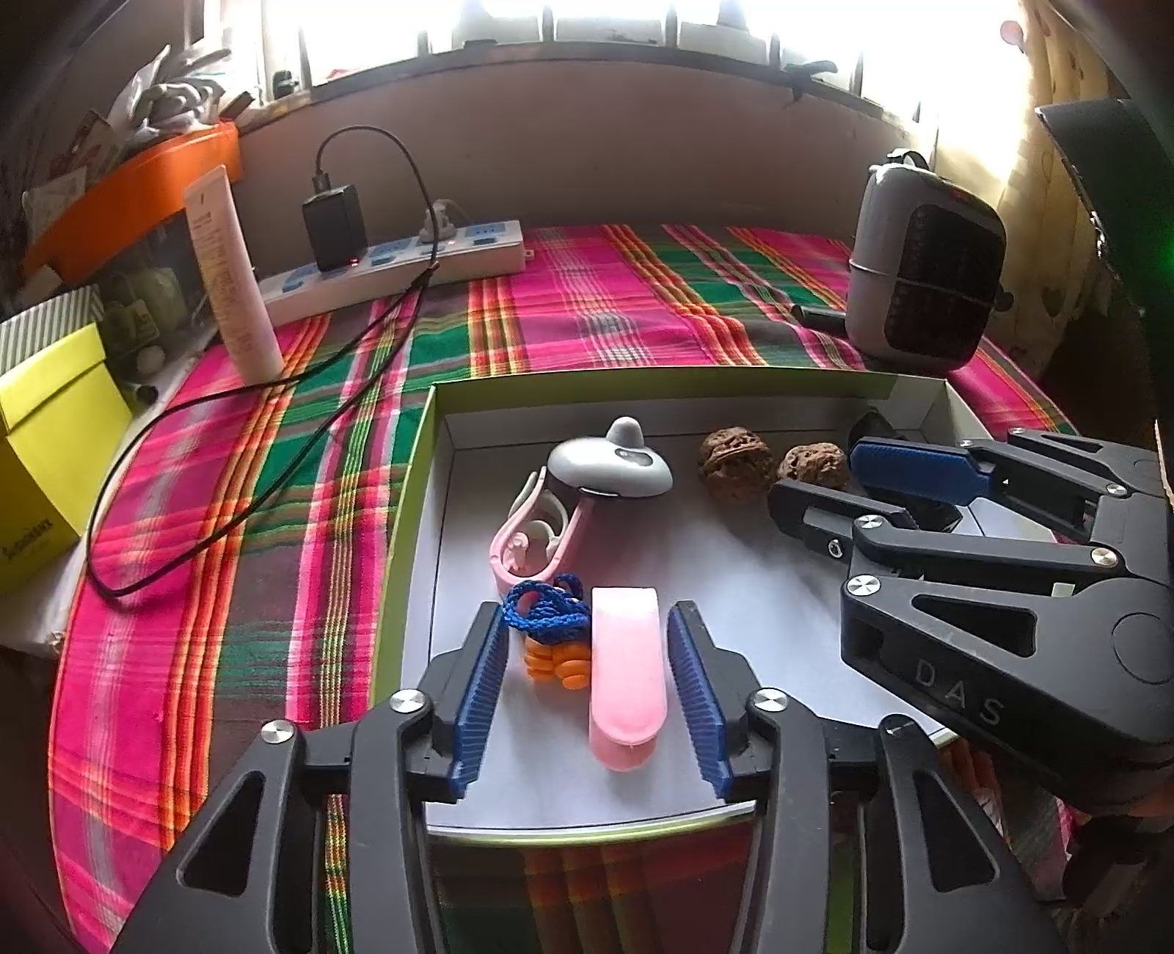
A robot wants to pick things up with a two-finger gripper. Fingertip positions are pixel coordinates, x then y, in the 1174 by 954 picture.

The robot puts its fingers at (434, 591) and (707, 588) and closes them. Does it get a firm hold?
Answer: No

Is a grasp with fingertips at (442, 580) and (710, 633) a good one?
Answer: No

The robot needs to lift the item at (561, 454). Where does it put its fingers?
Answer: [[467, 566], [680, 583]]

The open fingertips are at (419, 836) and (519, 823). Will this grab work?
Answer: No

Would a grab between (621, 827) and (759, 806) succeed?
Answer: No

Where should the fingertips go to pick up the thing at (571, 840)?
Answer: [[580, 785], [590, 881]]

